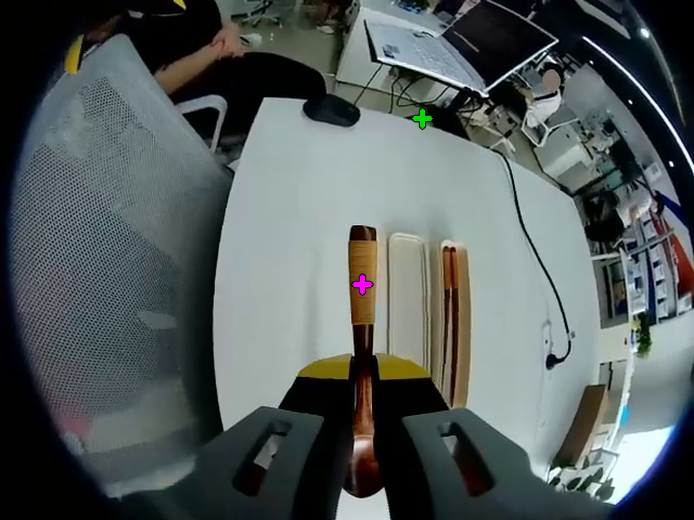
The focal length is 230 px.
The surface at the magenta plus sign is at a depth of 5 in.
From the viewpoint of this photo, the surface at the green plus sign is 64 in away.
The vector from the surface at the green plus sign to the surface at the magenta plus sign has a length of 77 in.
